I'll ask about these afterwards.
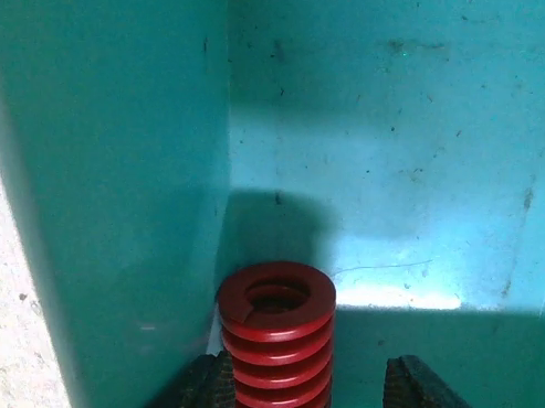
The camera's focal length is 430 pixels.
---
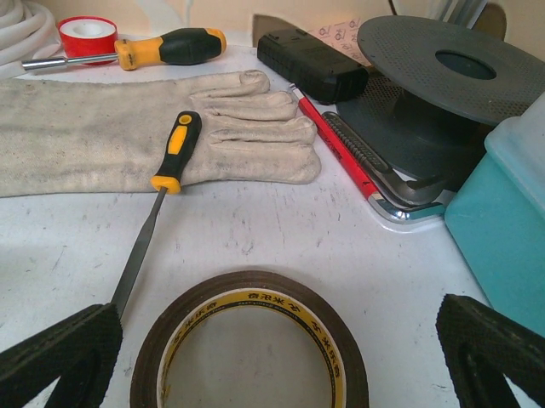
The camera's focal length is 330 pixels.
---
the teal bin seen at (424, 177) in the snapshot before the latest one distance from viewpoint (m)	0.11
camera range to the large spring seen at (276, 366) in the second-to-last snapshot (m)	0.10
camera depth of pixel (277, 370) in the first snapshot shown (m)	0.10
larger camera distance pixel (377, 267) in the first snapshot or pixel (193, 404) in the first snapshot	pixel (377, 267) in the first snapshot
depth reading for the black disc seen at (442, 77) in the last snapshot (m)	0.26
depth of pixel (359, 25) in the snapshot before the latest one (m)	0.10
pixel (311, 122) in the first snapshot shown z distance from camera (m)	0.11
